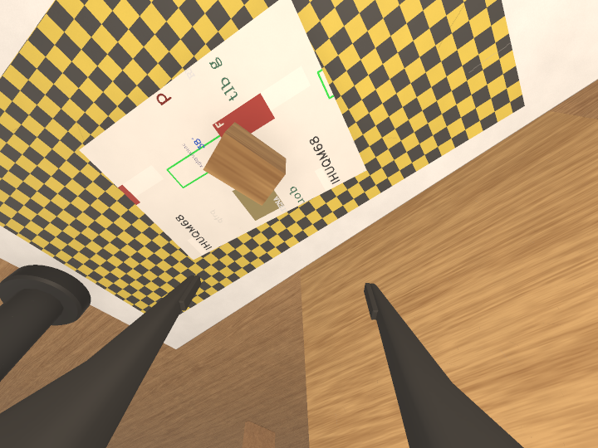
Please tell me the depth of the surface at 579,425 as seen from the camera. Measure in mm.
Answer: Approx. 327 mm.
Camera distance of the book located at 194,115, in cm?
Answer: Approx. 21.8 cm.
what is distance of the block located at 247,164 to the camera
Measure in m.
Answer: Approx. 0.199 m.
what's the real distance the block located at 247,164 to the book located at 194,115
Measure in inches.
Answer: Approx. 2.7 in.
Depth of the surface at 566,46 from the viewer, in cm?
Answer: Approx. 20.9 cm.
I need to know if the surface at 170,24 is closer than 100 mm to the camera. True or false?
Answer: False.
